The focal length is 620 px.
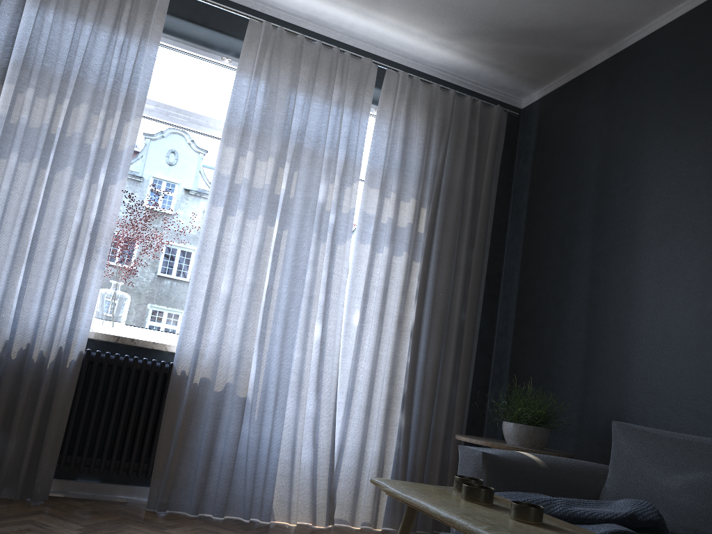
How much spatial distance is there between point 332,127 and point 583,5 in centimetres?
154

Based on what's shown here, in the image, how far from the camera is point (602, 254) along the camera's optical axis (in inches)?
135

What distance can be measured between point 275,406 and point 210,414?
0.35m

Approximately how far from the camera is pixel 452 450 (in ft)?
12.3

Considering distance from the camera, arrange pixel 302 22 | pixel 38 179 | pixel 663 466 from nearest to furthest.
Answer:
pixel 663 466, pixel 38 179, pixel 302 22

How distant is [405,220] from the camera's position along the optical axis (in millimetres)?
3804

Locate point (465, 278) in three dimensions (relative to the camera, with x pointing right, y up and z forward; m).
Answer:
(0.69, -0.01, 3.90)

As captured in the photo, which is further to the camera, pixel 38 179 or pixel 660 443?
pixel 38 179

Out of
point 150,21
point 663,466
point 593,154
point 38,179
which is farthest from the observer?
point 593,154

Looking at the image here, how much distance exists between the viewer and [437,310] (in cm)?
383

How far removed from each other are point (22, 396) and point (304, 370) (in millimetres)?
1387

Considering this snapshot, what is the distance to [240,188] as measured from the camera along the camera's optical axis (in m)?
3.48

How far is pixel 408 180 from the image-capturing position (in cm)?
384

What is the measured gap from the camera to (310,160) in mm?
3651

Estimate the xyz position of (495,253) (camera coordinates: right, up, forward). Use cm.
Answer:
(97, 16, 428)

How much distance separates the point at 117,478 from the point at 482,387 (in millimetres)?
2300

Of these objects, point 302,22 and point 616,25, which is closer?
point 616,25

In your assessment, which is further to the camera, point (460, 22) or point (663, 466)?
point (460, 22)

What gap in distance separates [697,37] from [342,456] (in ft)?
9.47

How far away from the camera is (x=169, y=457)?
3.18 m

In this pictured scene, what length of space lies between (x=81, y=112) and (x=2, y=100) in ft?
1.17

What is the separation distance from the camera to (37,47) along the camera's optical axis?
3.16 metres

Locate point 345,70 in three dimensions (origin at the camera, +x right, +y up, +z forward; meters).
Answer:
(-0.06, 1.26, 3.76)
